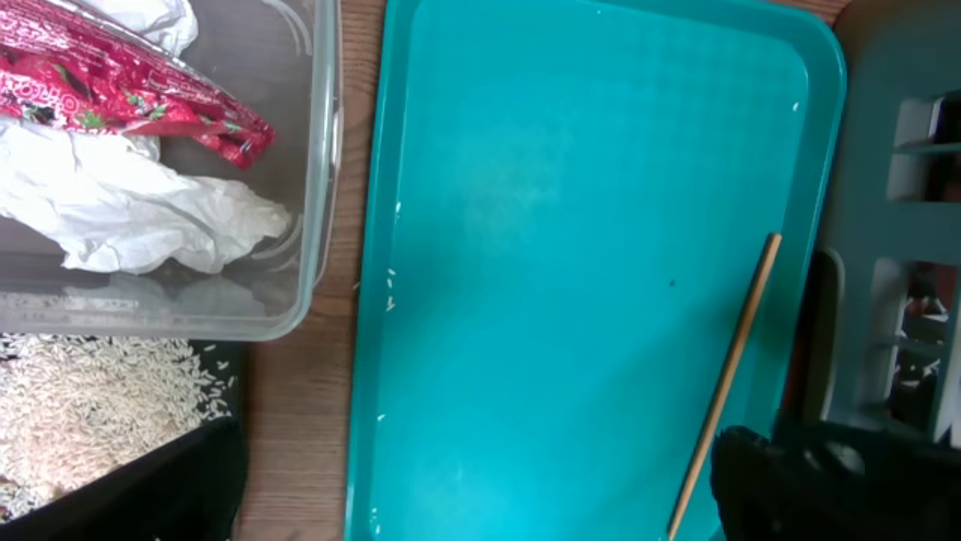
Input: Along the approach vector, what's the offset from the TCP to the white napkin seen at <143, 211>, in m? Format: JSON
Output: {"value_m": 0.162}
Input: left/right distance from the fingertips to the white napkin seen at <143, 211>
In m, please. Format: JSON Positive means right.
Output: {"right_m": -0.171}
